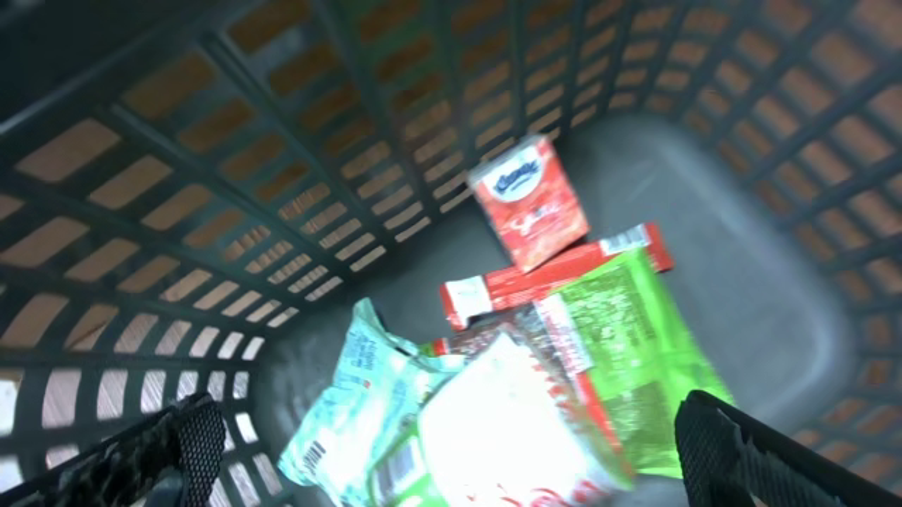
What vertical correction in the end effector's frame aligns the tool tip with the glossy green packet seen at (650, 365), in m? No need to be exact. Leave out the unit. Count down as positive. +0.10
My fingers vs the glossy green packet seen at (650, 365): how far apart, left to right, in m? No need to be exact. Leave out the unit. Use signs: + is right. +0.12
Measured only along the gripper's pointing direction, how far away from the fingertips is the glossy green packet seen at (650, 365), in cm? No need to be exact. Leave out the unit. 14
